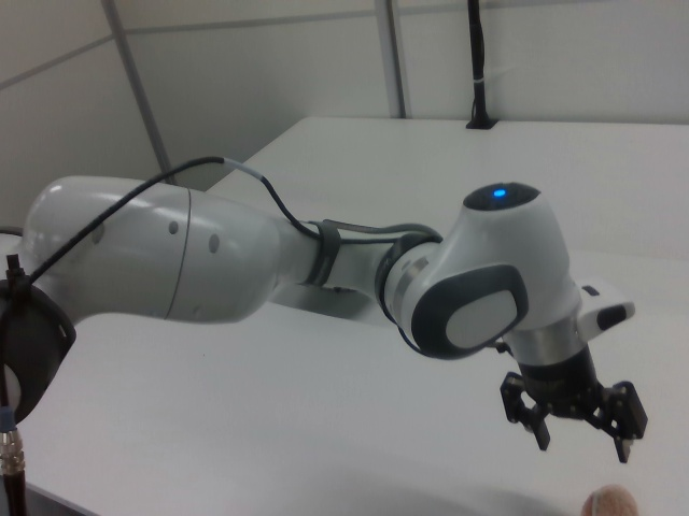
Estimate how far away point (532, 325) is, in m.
0.63
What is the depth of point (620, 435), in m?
0.70
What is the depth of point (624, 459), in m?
0.72
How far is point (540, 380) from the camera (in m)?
0.67
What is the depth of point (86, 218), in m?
0.47
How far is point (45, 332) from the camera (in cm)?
45.2
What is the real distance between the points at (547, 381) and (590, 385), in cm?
4.8
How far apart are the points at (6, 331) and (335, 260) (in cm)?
31.5
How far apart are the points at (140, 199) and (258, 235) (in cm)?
9.4
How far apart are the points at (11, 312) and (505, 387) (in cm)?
52.2
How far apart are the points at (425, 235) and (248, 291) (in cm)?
23.1
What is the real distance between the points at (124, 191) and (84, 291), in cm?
8.0
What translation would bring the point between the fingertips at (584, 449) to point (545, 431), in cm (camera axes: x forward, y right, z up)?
2.3, -3.8, 1.5
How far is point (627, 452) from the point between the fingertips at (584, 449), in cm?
5.5
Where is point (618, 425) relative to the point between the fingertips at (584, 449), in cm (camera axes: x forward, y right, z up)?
-4.8, 2.0, 4.1
